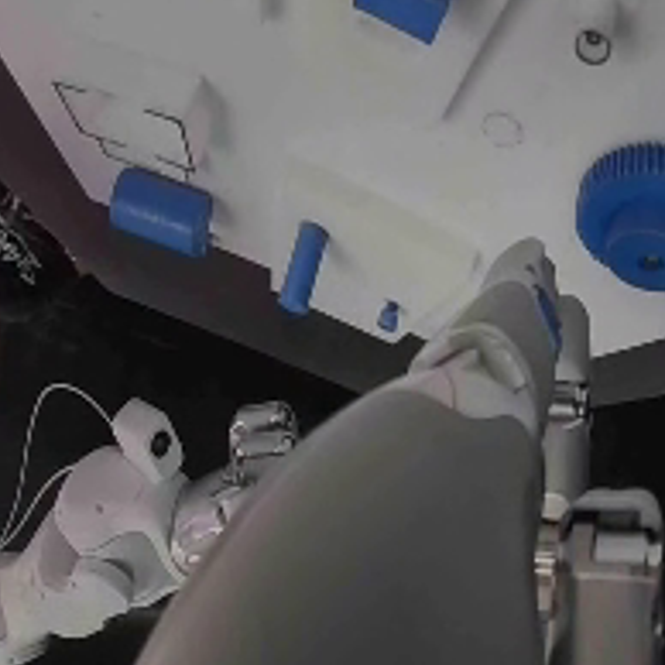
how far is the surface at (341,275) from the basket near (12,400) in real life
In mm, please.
not found
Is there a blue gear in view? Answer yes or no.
yes
